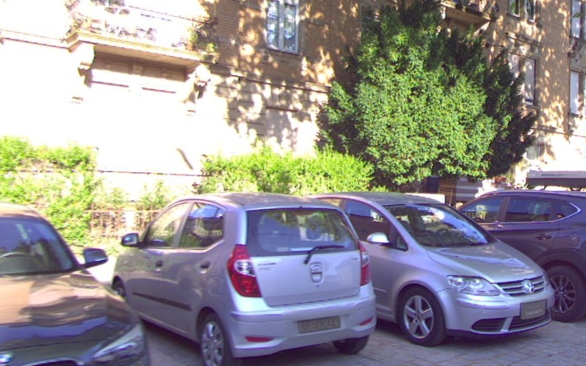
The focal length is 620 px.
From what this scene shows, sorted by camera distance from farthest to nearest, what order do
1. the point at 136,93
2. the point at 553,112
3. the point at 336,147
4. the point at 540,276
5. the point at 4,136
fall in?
the point at 553,112 > the point at 336,147 > the point at 136,93 > the point at 4,136 > the point at 540,276

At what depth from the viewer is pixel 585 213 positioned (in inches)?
292

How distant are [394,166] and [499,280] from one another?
10872mm

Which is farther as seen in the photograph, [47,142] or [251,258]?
[47,142]

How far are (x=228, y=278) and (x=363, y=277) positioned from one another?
4.35 ft

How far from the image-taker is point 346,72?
20.6 metres

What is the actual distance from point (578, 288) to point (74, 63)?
12.5 m

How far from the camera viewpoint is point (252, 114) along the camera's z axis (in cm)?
1873

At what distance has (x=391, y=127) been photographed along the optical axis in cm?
1669

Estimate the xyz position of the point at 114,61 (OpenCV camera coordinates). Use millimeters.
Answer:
(-4312, -2881, 16366)

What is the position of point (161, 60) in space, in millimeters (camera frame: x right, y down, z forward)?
(-3304, -3052, 16994)

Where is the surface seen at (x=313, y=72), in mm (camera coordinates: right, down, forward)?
(683, -3353, 19907)

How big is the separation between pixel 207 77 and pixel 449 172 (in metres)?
7.90

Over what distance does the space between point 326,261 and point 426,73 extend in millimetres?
11996

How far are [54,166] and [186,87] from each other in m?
5.18

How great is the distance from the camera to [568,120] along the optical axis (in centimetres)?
2735

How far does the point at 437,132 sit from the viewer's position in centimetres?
1620

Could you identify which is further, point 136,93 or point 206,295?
point 136,93

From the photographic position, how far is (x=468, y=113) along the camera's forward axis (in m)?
17.1

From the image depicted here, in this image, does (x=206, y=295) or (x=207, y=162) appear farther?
(x=207, y=162)

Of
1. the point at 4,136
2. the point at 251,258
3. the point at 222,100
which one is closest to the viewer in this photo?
the point at 251,258

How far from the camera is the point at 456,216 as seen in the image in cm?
759

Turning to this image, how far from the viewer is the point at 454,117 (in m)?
16.8
